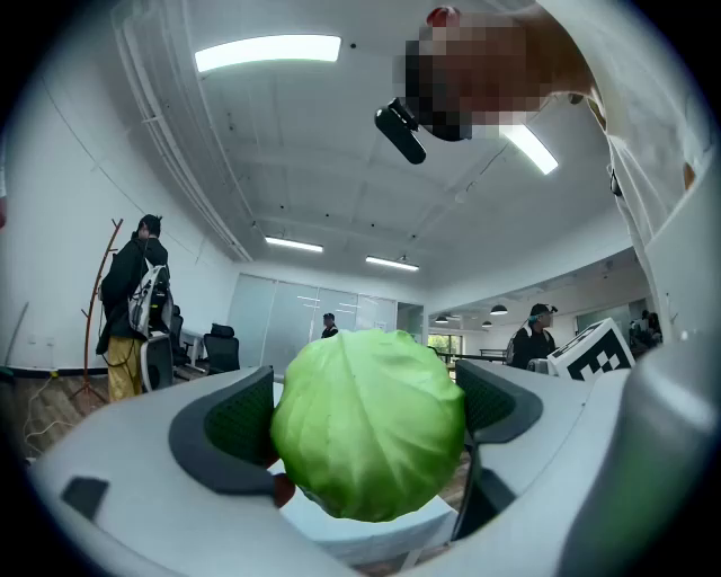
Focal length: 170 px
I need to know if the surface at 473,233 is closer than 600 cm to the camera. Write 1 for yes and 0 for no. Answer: 1
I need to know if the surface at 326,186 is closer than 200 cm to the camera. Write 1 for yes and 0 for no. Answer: 0
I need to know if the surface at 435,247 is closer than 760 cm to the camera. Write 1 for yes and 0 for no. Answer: 1
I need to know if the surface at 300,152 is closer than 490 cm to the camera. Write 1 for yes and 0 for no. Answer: 1
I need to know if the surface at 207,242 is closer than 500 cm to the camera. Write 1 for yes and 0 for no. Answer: 1
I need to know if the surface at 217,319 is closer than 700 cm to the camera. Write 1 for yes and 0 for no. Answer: 1
